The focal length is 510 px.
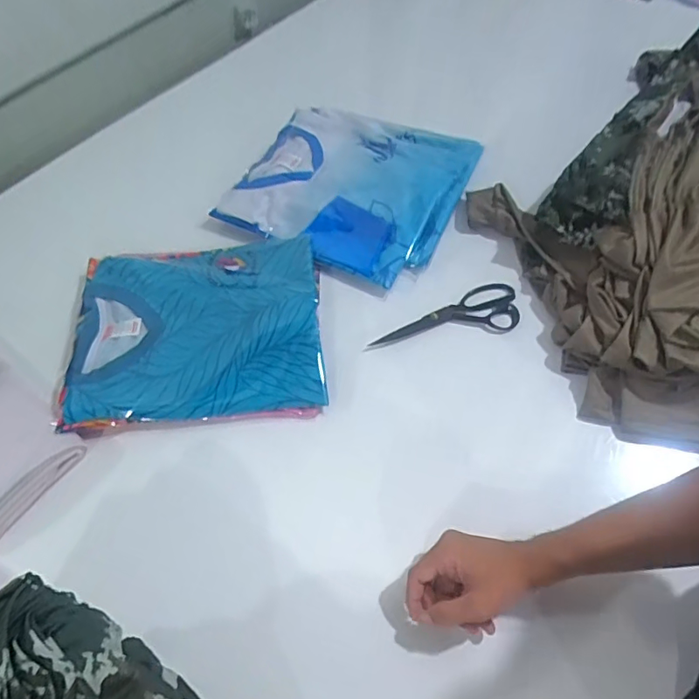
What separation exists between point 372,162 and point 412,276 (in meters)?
0.225

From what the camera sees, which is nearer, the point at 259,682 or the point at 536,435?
the point at 259,682

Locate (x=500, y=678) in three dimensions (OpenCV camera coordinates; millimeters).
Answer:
(146, 319, 496)

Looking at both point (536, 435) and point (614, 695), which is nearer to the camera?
point (614, 695)

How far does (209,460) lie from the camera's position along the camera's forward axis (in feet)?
2.044

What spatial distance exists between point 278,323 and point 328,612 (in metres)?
0.349

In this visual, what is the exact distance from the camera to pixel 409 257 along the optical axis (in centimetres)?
73.6

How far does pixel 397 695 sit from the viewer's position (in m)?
0.489

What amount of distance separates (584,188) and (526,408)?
29.9cm

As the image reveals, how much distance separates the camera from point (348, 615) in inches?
21.09

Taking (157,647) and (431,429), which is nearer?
(157,647)

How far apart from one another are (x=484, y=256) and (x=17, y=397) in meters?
0.666

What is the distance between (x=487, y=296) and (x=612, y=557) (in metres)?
0.373

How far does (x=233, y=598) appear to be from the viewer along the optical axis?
55.4 cm

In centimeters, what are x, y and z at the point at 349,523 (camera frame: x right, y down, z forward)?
(-0.1, 20.3, 59.7)

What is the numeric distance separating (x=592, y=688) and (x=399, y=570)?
0.211 m

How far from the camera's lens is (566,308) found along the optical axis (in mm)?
672

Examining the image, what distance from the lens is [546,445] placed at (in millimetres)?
618

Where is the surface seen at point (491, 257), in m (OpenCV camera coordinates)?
(0.211, -0.137, 0.758)

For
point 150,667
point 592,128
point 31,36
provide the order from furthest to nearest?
point 592,128 > point 31,36 > point 150,667

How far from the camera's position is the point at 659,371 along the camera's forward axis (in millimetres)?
603

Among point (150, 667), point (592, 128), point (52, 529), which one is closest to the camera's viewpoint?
point (150, 667)

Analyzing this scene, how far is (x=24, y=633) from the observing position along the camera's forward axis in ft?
1.250
